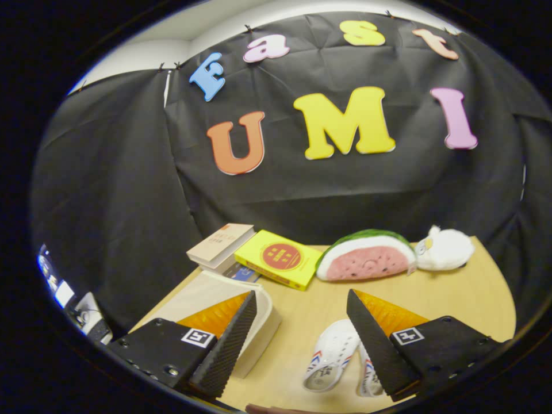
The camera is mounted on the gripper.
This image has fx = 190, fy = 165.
Input: Range to the point at (352, 172)? A rough figure will do. Don't use digits.
Output: sixty centimetres
Input: Tell me how far into the scene the yellow book located at (278, 259) sits, measured from the camera. A rough figure will do. Don't use digits.
Output: fifty-three centimetres
Input: How far is the plush watermelon slice located at (367, 256) from where the picture was taken? A rough figure will do. Don't use digits.
Output: thirty-seven centimetres
Input: Is the point at (434, 144) or is the point at (164, 216) the farther one from the camera?
Output: the point at (164, 216)
Input: Okay, the point at (218, 238) versus the point at (413, 117): which one's closer to the camera?
Output: the point at (413, 117)
Input: Given the point at (420, 120) and the point at (306, 212), return the one closer to the camera.
Output: the point at (420, 120)
